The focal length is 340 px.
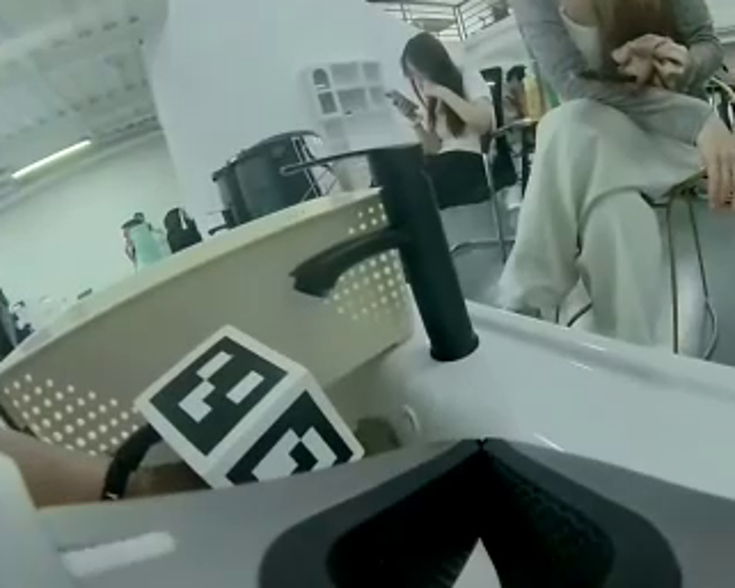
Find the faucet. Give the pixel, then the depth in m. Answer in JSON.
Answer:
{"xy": [424, 264], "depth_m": 0.255}

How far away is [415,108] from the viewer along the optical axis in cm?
138.2

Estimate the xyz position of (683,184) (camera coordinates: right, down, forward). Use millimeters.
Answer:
(580, -210, 446)

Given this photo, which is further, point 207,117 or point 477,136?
point 207,117

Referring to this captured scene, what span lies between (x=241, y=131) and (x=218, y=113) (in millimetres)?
267

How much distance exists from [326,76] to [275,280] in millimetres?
4070

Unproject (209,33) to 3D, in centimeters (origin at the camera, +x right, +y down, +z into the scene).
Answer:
(-166.4, -237.0, 284.8)

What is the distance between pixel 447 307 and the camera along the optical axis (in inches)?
10.50

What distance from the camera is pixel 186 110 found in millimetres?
2812

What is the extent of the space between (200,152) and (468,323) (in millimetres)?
3314

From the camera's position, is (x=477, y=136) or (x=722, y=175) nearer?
(x=722, y=175)

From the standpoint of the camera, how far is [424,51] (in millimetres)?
1218

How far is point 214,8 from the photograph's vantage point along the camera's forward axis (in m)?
2.831

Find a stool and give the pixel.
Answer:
(685, 266)

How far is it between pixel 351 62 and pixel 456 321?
436.2 centimetres

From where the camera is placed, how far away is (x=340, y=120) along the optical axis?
145.34 inches

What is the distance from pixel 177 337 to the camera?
0.240 m

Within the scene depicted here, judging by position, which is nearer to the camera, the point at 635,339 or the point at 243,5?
the point at 635,339

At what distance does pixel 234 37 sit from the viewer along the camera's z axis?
2996 mm
